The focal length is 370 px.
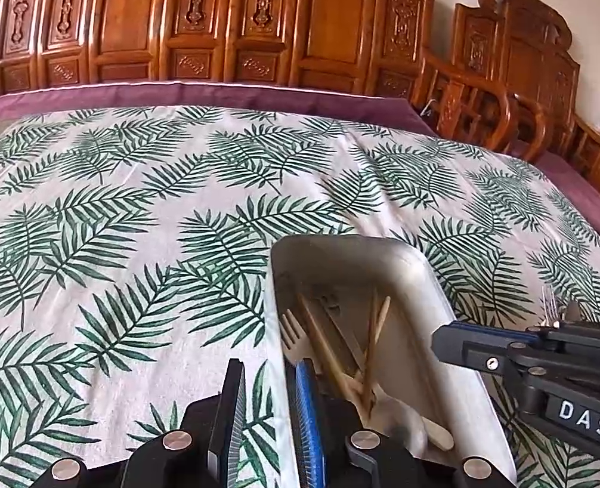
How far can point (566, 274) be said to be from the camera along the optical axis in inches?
15.67

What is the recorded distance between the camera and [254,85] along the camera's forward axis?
1.087 meters

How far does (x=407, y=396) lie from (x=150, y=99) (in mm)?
976

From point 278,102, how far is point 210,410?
0.990m

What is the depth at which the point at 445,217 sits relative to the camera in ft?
1.417

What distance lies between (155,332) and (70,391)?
0.075m

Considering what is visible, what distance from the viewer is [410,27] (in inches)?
43.38

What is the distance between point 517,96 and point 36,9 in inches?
62.75

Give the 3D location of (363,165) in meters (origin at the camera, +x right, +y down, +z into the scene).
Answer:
(0.088, -0.108, 0.492)

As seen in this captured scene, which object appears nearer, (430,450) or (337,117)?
(430,450)

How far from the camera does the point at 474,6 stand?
1.097 metres

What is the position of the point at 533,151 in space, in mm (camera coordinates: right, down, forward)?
(599, -249, 782)

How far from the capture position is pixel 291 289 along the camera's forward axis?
28.0 centimetres

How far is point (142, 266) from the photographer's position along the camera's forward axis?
28.7cm

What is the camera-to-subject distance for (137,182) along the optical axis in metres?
0.383

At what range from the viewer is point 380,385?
0.233 m

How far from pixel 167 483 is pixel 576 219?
748mm

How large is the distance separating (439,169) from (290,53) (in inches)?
31.65

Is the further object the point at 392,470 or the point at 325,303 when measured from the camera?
the point at 325,303

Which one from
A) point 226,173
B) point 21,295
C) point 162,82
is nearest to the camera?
point 21,295

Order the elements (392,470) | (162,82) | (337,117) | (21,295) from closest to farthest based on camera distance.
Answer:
(392,470), (21,295), (337,117), (162,82)

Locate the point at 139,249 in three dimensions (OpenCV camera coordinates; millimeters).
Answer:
(-140, 3, 301)

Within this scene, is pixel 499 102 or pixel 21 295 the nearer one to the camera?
pixel 21 295
